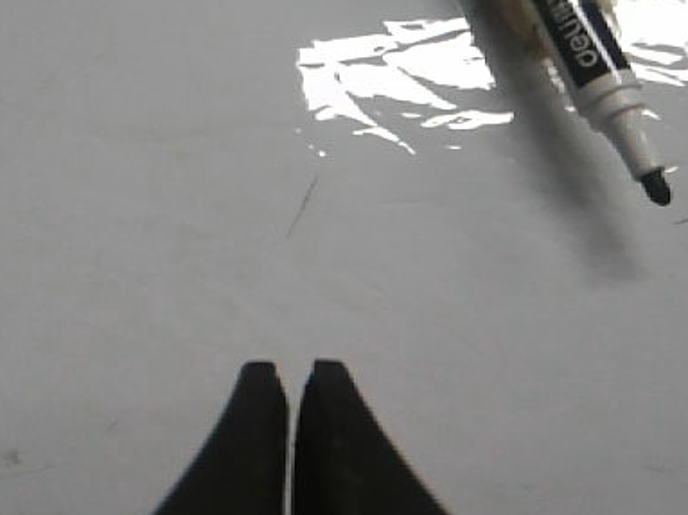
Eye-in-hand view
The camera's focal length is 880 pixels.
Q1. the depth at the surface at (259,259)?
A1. Roughly 8.3 in.

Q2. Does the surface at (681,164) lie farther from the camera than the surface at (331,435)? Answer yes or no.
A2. Yes.

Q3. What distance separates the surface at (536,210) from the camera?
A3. Roughly 8.5 in.

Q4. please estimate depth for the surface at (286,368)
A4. Roughly 8.0 in.

